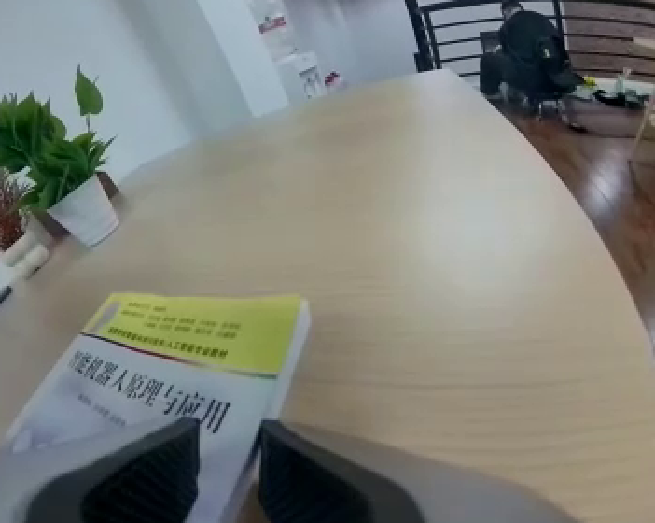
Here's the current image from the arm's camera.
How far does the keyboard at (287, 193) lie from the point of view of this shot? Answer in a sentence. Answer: I can't spot any keyboard.
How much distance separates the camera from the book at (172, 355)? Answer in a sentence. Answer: I'd estimate 0.135m.
